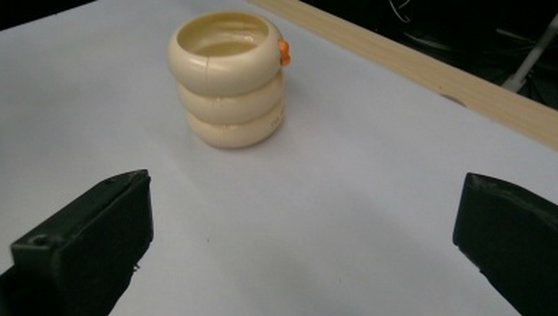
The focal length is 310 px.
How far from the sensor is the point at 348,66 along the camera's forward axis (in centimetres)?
39.3

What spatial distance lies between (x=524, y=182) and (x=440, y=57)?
1479 mm

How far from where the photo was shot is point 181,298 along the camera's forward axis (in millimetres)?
222

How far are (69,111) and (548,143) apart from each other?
53.0cm

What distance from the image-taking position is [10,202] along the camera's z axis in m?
0.274

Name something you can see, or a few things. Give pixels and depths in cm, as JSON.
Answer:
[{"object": "holder", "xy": [227, 77], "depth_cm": 23.8}]

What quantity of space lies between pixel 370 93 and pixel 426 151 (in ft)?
0.314

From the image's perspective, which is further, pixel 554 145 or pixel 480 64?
pixel 480 64

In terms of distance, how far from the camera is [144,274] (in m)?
0.232

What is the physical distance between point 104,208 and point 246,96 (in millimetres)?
204

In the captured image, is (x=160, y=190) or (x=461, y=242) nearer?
(x=461, y=242)

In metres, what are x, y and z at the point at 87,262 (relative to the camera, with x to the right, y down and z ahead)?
(-0.039, 0.021, 0.061)

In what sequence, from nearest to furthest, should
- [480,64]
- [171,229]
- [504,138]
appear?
1. [171,229]
2. [504,138]
3. [480,64]

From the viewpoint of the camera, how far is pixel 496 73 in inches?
57.47

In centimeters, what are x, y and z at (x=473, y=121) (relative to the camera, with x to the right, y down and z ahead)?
(20.5, -3.8, 33.0)

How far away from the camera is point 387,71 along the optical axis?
38.5 cm

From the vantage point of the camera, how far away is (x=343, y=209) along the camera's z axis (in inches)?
10.41

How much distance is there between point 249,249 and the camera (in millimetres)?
244
